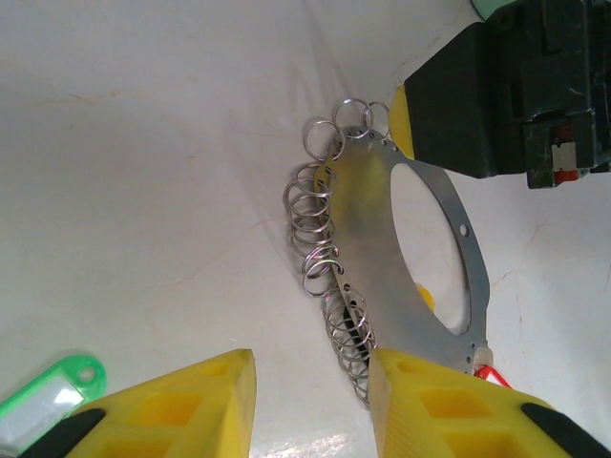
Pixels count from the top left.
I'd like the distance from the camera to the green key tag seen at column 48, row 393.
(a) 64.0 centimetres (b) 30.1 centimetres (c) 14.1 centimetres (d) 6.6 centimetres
c
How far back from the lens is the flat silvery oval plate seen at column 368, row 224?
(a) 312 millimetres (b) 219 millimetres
b
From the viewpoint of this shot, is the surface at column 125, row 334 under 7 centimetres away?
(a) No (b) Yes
a
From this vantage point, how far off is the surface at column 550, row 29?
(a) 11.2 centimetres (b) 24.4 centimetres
a
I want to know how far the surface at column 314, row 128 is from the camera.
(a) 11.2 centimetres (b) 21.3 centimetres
b
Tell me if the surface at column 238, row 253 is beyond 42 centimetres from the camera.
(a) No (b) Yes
a
